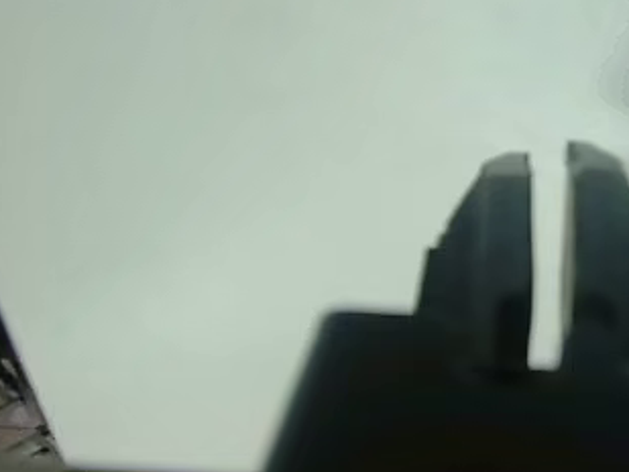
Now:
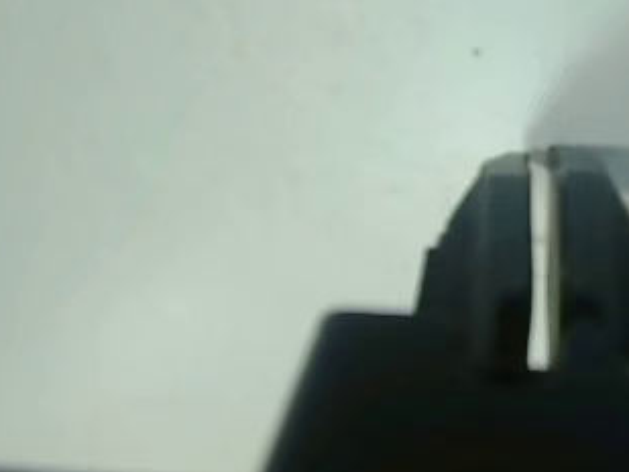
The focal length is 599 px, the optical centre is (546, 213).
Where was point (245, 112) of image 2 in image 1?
[446, 97]
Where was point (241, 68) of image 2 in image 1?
[455, 58]
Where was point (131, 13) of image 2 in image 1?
[370, 0]
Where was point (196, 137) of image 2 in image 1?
[395, 113]
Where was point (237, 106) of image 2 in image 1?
[441, 91]
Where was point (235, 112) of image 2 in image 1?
[437, 96]
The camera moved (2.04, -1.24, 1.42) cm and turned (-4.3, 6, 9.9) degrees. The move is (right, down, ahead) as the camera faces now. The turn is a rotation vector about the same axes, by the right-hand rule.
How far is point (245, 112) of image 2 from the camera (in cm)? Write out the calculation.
Same point in image 1: (446, 97)
Lens distortion: small
Corrected for the turn = (446, 97) rotated by (4.3, -6, -9.9) degrees = (355, 72)
Shift in x = 355 - 245 = 110 px
Pixels from centre = 355 - 546 = -191 px
Depth = (focal length · move right - pixels from centre · move ahead) / shift = (599 · 2.04 - (-191) · 1.42) / 110 = (1221.96 - (-271.22)) / 110 = 1493.18 / 110 = 13.6 cm
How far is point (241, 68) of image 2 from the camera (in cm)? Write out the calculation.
Same point in image 1: (455, 58)
Lens distortion: small
Corrected for the turn = (455, 58) rotated by (4.3, -6, -9.9) degrees = (356, 29)
Shift in x = 356 - 241 = 115 px
Pixels from centre = 356 - 546 = -190 px
Depth = (focal length · move right - pixels from centre · move ahead) / shift = (599 · 2.04 - (-190) · 1.42) / 115 = (1221.96 - (-269.8)) / 115 = 1491.76 / 115 = 13.0 cm
